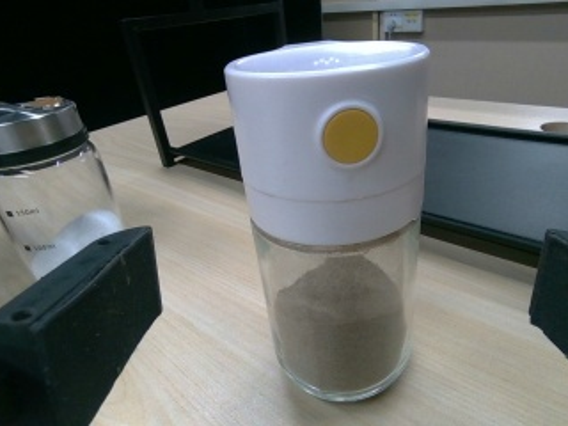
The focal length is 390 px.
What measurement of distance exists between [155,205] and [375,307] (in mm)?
249

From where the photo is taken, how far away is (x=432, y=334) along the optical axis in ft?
0.584

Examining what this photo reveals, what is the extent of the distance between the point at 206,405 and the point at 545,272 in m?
0.135

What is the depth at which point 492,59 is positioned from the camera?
1464 millimetres

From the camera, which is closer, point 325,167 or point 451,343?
point 325,167

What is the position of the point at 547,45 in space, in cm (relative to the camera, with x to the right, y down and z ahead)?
(94.9, -60.5, 132.5)

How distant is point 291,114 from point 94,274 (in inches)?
2.26

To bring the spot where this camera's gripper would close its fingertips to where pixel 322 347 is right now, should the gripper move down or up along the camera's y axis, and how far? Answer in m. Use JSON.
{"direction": "down", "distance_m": 0.042}

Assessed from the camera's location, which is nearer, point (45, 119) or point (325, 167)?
point (325, 167)

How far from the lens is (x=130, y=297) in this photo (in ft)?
0.270

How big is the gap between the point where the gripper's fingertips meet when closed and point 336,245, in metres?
0.005

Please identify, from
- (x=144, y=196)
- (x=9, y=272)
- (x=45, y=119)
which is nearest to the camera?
(x=45, y=119)

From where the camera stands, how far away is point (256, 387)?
16.3 centimetres

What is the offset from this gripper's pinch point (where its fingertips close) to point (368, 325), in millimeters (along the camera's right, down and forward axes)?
(14, 33, 22)

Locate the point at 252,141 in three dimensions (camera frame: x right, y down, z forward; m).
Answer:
(-0.009, -0.020, 0.109)

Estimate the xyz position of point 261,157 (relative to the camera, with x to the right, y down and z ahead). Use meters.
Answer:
(-0.006, -0.016, 0.110)

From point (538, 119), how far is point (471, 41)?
1.295 meters

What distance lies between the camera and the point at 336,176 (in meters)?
0.104

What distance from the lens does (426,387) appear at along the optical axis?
15.4 cm

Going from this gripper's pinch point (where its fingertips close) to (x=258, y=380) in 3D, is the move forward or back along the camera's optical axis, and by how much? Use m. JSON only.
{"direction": "forward", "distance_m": 0.055}

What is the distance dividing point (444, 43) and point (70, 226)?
5.598 ft

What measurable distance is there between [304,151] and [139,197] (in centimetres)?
28.3

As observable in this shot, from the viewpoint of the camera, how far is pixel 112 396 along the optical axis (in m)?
0.170

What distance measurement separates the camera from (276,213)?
11.7 centimetres

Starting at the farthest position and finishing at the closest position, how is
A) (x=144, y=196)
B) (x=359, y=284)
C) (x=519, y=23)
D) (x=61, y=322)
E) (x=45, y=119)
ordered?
(x=519, y=23), (x=144, y=196), (x=45, y=119), (x=359, y=284), (x=61, y=322)

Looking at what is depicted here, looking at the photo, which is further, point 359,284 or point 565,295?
point 359,284

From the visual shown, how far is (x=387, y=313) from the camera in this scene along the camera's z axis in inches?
5.31
